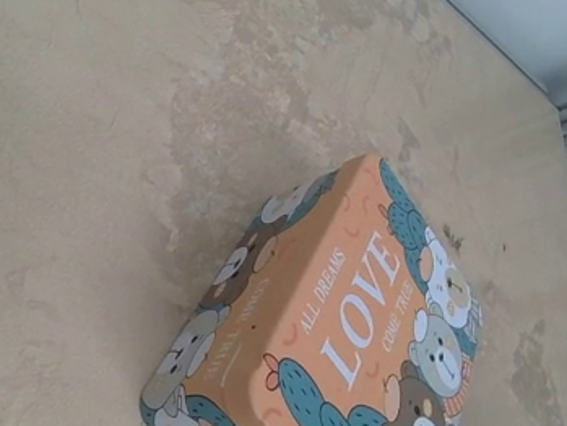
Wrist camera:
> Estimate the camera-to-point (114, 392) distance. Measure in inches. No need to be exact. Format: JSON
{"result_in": 11}
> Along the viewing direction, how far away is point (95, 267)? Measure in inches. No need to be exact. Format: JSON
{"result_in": 11}
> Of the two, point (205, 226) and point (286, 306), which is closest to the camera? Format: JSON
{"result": "point (286, 306)"}
